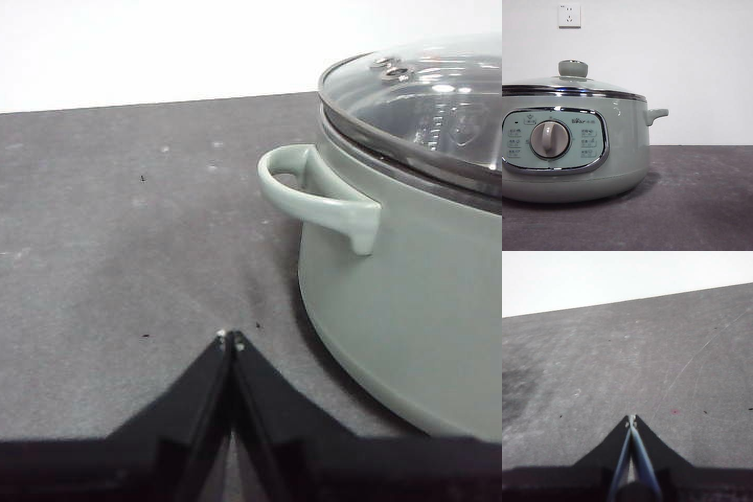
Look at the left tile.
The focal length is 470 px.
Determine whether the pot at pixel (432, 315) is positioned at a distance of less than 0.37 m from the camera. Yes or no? yes
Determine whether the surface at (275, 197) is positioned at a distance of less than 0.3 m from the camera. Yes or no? yes
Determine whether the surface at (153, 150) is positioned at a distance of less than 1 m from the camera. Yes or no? yes
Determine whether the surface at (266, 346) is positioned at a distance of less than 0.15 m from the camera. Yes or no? no
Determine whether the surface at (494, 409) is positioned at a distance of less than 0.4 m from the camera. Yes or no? yes
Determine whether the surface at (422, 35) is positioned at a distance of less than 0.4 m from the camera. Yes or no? no
